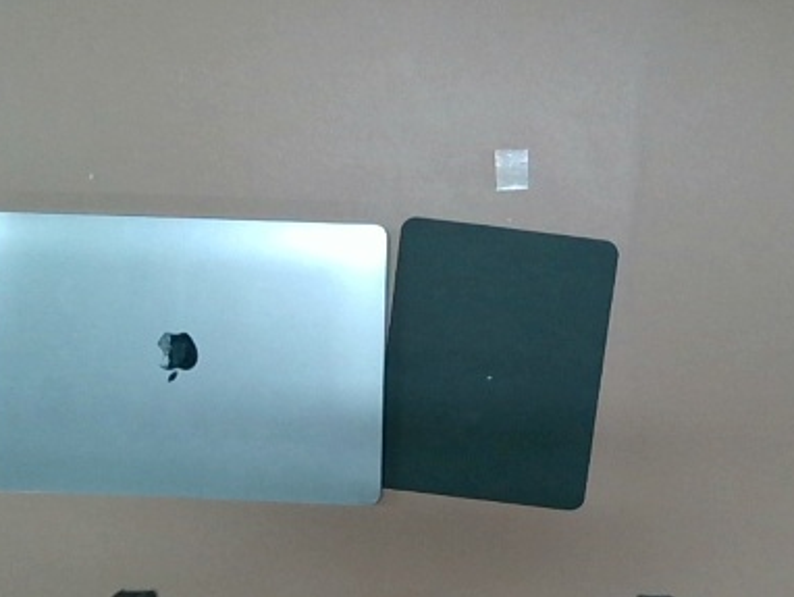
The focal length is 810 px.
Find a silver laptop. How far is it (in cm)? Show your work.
Pixel: (167, 356)
Opposite edges: (176, 496), (185, 219)
Span in the image = sqrt((185 - 176)**2 + (496 - 219)**2) = 277 px
Real span ~ 20.9 cm
Distance from the camera = focal length * real span / span in the image = 810 * 20.9 / 277 = 61.1 cm
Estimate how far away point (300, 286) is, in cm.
59.2
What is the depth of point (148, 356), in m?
0.60
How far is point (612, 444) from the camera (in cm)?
61.5
